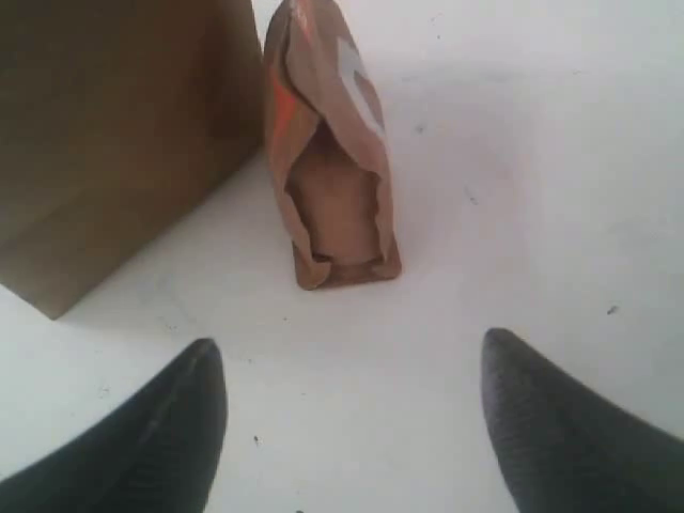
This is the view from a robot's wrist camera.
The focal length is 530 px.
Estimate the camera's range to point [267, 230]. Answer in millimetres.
Approx. 364 millimetres
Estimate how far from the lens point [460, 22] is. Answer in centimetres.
Approx. 45.7 centimetres
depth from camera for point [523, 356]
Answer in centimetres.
Approx. 10.0 centimetres
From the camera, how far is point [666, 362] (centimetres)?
Approx. 28.4 centimetres
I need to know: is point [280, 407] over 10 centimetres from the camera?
Yes
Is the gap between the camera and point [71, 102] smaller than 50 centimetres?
Yes
